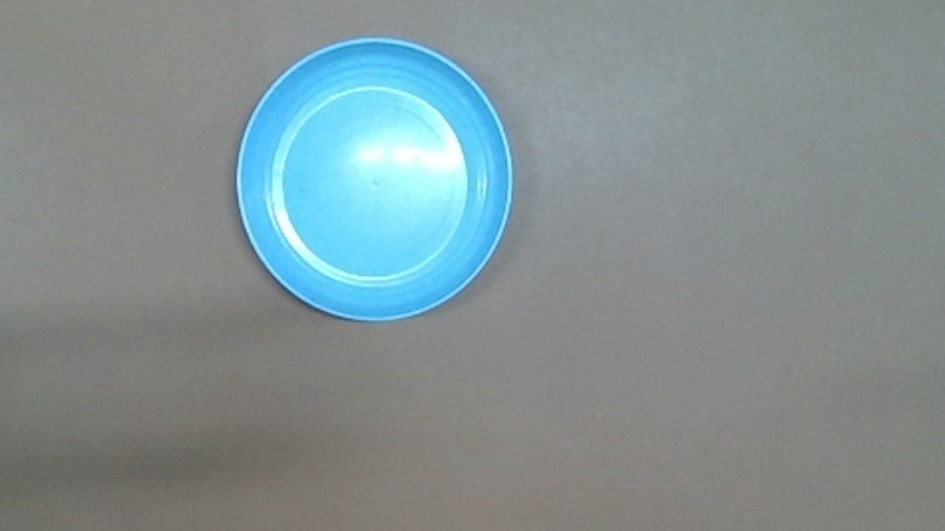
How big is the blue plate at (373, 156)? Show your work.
Actual size ≈ 19.9 cm
Edges: (374, 38), (374, 319)
Size in the image = 319 - 38 = 281 px
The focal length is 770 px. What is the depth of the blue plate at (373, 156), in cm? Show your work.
Distance = focal length · actual size / size in the image = 770 · 19.9 / 281 = 54.5 cm
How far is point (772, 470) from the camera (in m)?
0.62
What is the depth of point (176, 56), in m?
0.55
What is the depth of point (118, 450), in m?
0.61
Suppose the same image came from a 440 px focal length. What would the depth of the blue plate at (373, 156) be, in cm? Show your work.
Distance = focal length · actual size / size in the image = 440 · 19.9 / 281 = 31.2 cm
